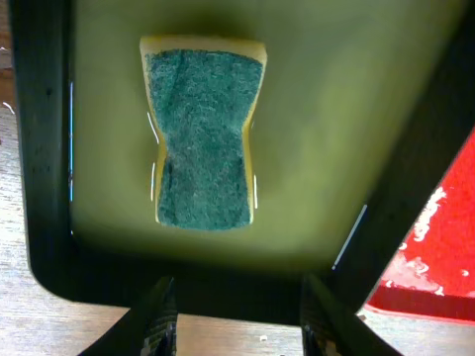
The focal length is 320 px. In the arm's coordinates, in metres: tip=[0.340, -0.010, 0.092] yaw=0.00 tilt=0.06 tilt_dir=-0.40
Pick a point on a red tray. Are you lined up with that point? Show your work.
Red tray: pixel (465, 276)
Spot straight below the gripper: (232, 180)
Error right in the image ≈ 0.177 m
Error up in the image ≈ -0.102 m
Image right, in the arm's axes = (cos(yaw), sin(yaw)) = (cos(0.00), sin(0.00)) = (1.000, 0.000)
Image up, in the arm's axes = (-sin(yaw), cos(yaw)) = (0.000, 1.000)
Move = error right × image right + error up × image up = 0.177 × (1.000, 0.000) + (-0.102) × (0.000, 1.000) = (0.177, -0.102) m
New position = tip + move = (0.340, -0.010) + (0.177, -0.102) = (0.517, -0.112) m
Length of the move = √(0.177² + (-0.102)²) = 0.204 m
Lined up (within 0.02 m)? 0.204 ≥ 0.02, so no
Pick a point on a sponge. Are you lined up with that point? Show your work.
Sponge: pixel (204, 70)
Spot straight below the gripper: (232, 180)
Error right in the image ≈ -0.011 m
Error up in the image ≈ 0.052 m
Image right, in the arm's axes = (cos(yaw), sin(yaw)) = (cos(0.00), sin(0.00)) = (1.000, 0.000)
Image up, in the arm's axes = (-sin(yaw), cos(yaw)) = (0.000, 1.000)
Move = error right × image right + error up × image up = -0.011 × (1.000, 0.000) + 0.052 × (0.000, 1.000) = (-0.011, 0.052) m
New position = tip + move = (0.340, -0.010) + (-0.011, 0.052) = (0.329, 0.042) m
Length of the move = √((-0.011)² + 0.052²) = 0.053 m
Lined up (within 0.02 m)? 0.053 ≥ 0.02, so no
